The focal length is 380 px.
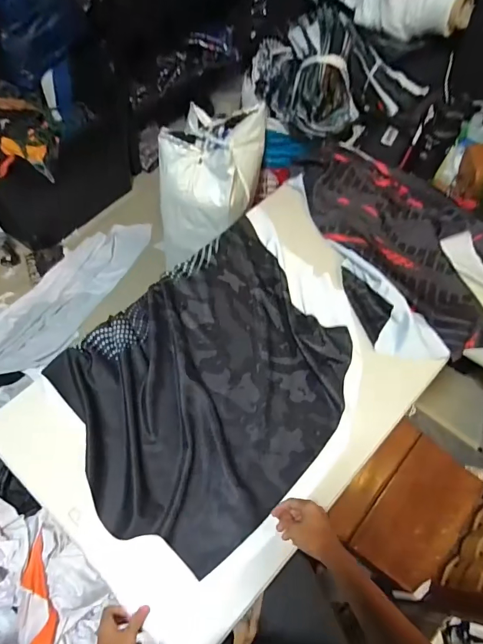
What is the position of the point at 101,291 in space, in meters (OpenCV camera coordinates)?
(-0.720, -0.125, 1.969)

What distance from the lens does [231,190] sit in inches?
48.97

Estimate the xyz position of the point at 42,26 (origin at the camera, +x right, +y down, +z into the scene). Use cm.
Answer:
(-74.5, -103.7, 161.8)

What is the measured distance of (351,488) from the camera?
972 millimetres

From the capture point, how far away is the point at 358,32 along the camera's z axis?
129.9 cm

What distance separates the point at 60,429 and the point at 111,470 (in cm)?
13.2

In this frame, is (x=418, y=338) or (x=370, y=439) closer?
(x=370, y=439)

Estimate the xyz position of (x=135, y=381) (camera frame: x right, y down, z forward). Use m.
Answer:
(-0.220, 0.131, 0.765)

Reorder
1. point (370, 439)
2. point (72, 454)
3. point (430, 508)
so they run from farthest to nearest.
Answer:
point (430, 508)
point (370, 439)
point (72, 454)

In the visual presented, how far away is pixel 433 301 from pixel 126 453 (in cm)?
74.6

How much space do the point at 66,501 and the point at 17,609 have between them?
0.765 meters

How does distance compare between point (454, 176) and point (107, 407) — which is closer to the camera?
point (107, 407)

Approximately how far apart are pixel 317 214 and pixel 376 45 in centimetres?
54.1

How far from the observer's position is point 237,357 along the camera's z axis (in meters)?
0.841

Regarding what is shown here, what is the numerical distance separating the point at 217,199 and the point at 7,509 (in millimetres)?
1163

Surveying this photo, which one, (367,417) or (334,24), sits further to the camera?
(334,24)

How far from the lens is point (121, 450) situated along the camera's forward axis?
67.4cm

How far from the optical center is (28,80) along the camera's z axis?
164.0cm

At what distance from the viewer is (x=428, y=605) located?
33.45 inches

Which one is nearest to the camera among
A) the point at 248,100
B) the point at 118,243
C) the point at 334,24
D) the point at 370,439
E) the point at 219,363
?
the point at 370,439

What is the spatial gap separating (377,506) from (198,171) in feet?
3.493

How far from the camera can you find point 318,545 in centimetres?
50.5

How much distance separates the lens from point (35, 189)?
1.792 meters
